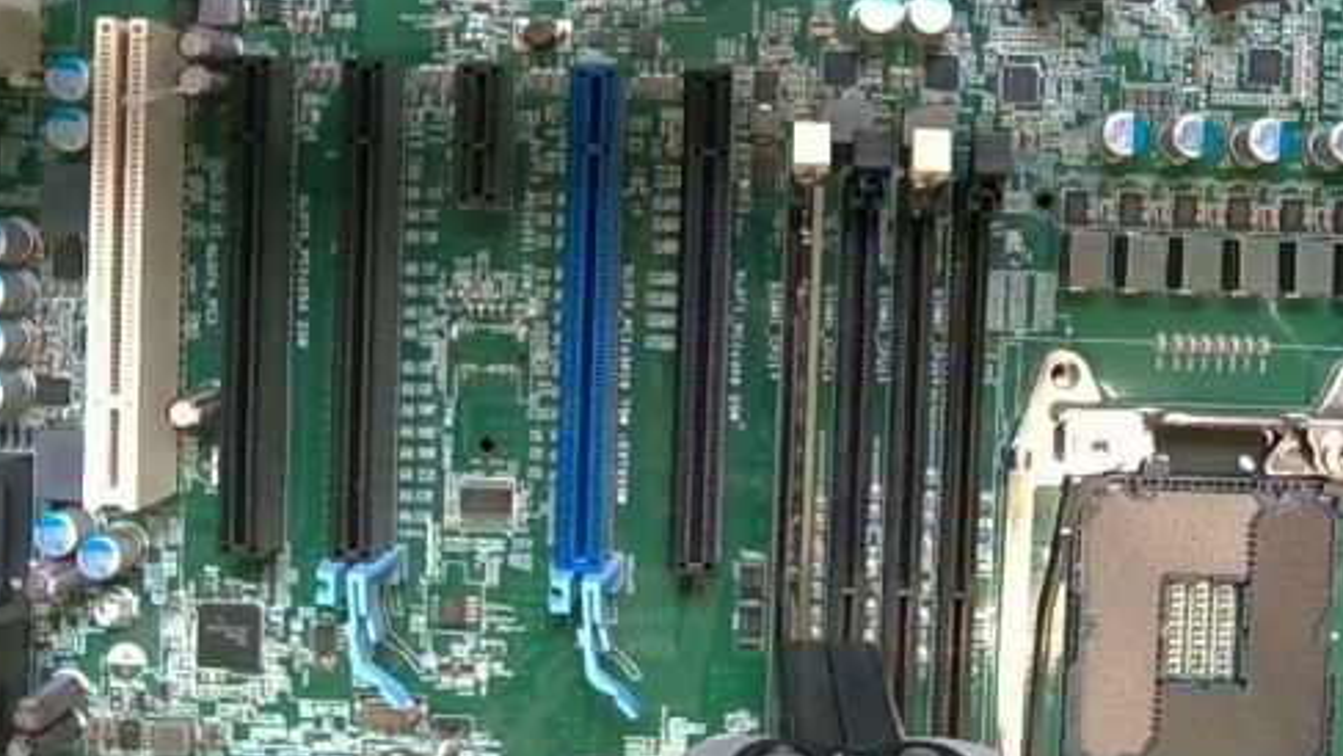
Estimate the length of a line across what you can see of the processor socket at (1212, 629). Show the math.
True size: about 4.9 cm
Edge pixels: (1073, 620), (1329, 638)
Size in the image = sqrt((1329 - 1073)^2 + (638 - 620)^2) = 257 px
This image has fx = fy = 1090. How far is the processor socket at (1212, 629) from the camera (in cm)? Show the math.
Distance from the camera = focal length * true size / size in the image = 1090 * 4.9 / 257 = 20.8 cm
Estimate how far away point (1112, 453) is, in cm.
20.4
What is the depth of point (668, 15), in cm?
20.4
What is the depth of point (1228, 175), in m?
0.205
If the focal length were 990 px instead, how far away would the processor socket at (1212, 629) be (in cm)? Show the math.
Distance from the camera = focal length * true size / size in the image = 990 * 4.9 / 257 = 18.9 cm
